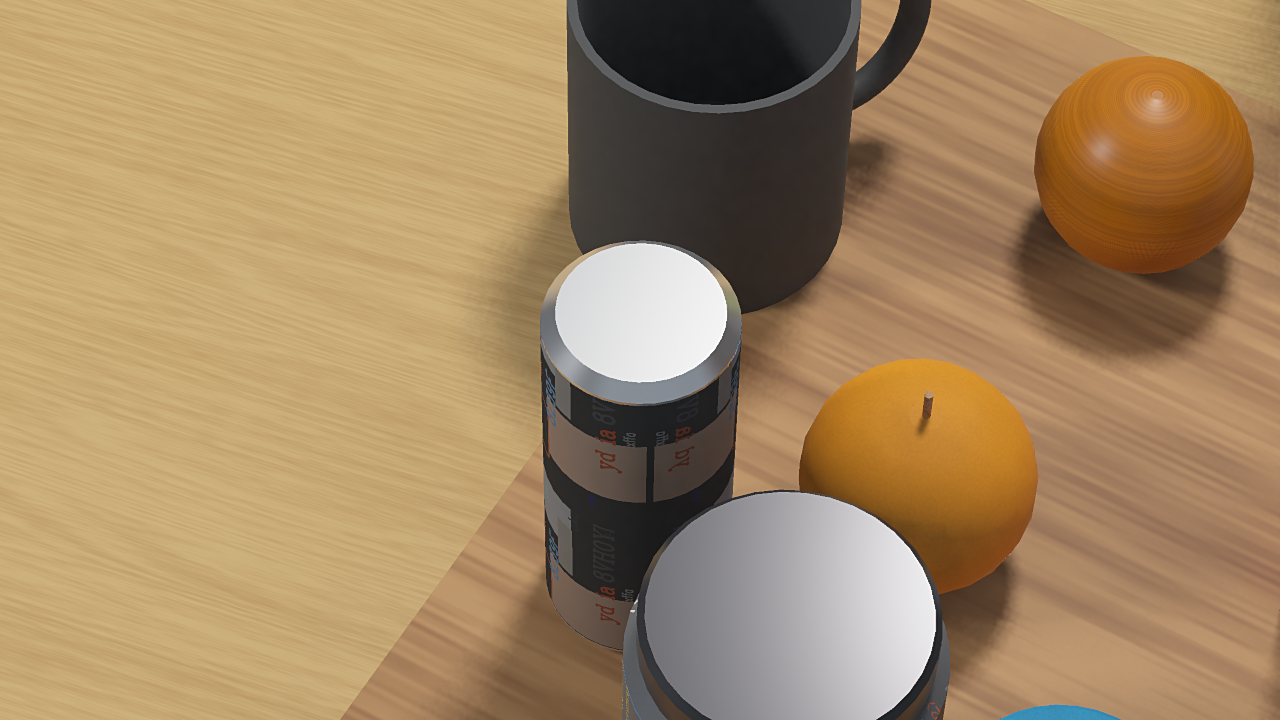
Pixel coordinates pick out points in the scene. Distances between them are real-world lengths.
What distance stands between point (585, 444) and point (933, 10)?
0.945 feet

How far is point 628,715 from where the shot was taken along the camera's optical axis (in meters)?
0.891

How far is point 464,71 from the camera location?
1136 mm

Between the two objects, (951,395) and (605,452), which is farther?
(951,395)

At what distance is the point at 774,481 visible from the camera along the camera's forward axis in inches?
41.12

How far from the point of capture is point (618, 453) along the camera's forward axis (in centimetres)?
92.2

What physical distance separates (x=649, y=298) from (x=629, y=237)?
14.3 cm

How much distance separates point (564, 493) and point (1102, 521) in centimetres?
17.9

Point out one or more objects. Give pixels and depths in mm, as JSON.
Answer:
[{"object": "can", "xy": [631, 419], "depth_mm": 908}]

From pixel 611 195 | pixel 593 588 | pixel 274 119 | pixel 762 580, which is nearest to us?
pixel 762 580

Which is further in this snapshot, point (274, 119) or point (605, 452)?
point (274, 119)

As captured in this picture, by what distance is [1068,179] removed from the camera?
105.2 centimetres

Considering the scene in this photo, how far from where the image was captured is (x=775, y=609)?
2.862 feet

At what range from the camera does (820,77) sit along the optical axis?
1006 mm

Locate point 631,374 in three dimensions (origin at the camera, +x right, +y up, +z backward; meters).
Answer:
(-0.002, -0.004, -0.903)

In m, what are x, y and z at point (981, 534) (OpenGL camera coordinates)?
(0.096, -0.049, -0.981)

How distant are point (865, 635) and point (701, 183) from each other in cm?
20.1

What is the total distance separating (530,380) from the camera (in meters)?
1.066
